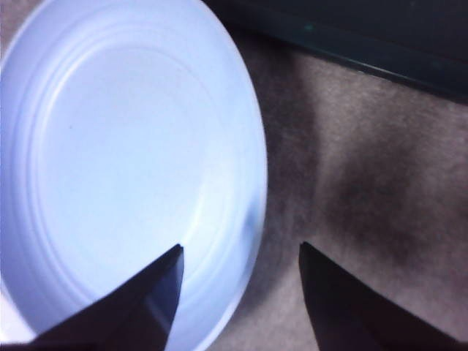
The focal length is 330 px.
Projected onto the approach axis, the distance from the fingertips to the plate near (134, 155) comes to 66 millimeters.
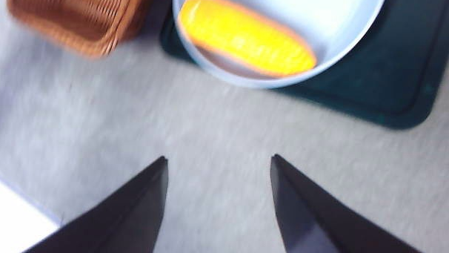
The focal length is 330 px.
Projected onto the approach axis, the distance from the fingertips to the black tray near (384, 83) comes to 152 millimeters.
